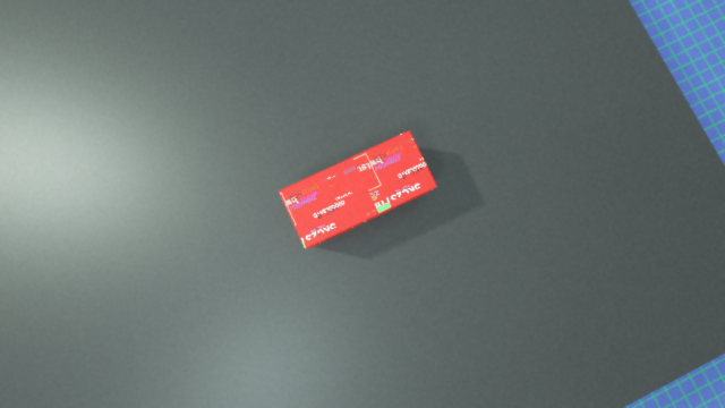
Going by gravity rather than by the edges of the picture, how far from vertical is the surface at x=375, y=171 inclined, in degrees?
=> 90°
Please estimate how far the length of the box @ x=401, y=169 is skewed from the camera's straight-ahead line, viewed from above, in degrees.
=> 61°
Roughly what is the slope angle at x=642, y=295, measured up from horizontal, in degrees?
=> 0°
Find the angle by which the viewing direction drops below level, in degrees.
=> 85°
